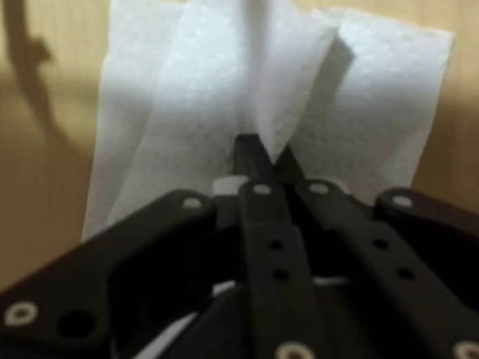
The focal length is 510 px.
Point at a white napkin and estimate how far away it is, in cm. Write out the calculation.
Location: (215, 64)
Edge pixels: (100, 92), (428, 130)
Apparent size = √((428 − 100)² + (130 − 92)²) = 330 px
Actual size ≈ 11.1 cm
Depth = focal length × actual size ÷ apparent size = 510 × 11.1 ÷ 330 = 17.2 cm
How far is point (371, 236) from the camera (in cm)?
10.0
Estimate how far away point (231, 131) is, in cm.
17.8
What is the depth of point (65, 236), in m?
0.208
